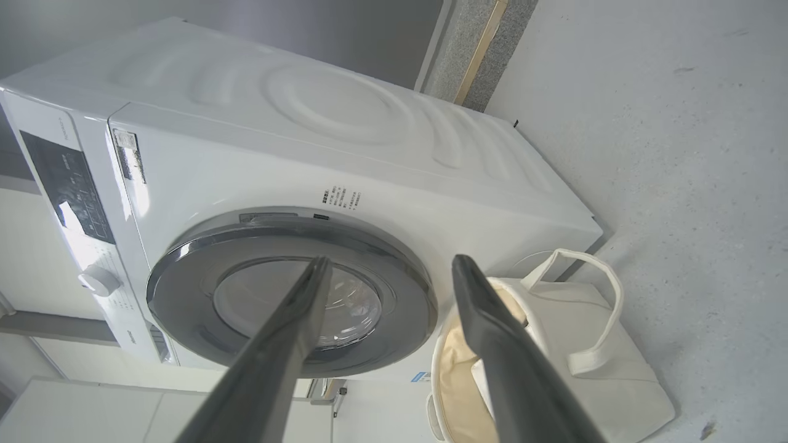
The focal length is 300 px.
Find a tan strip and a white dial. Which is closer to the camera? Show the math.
Tan strip: at (494, 22), depth ~ 87.6 cm
White dial: at (96, 279), depth ~ 50.5 cm
Comparison: 50.5 < 87.6
Closer to the camera: white dial
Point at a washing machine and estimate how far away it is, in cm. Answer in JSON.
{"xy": [234, 160], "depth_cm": 35.8}
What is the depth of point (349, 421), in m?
1.516
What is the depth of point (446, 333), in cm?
60.0
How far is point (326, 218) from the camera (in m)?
0.404
